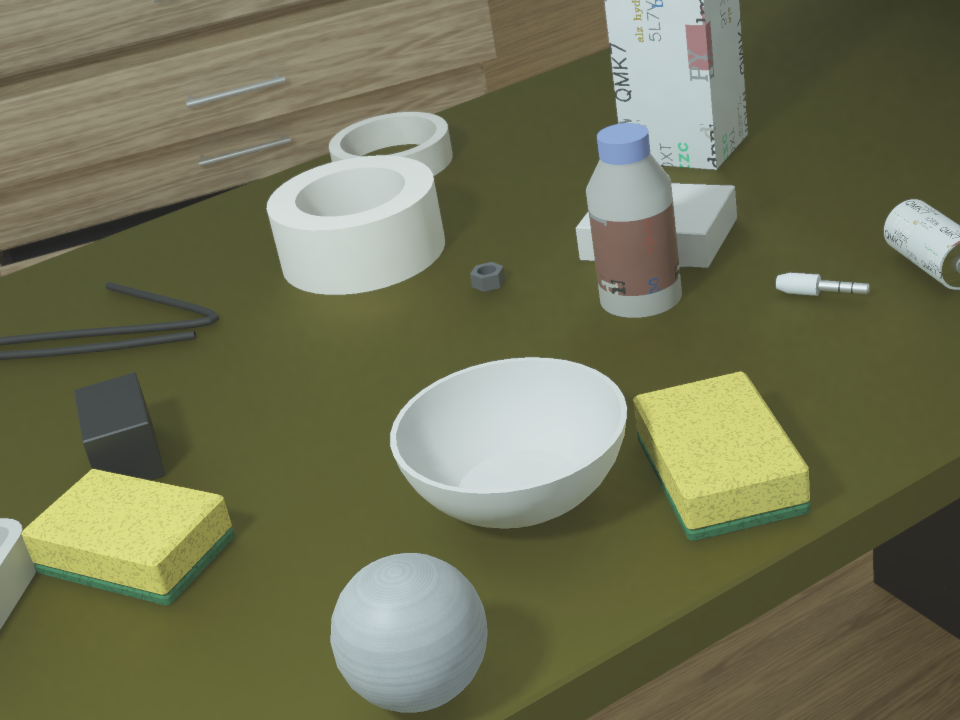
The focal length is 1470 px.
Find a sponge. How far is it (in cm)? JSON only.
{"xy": [129, 536], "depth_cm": 72.6}
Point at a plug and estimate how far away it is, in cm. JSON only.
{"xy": [816, 285], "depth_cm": 86.9}
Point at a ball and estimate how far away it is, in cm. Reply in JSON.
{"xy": [409, 632], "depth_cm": 59.1}
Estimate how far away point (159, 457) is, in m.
0.811
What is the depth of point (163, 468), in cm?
81.6
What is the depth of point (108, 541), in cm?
72.5
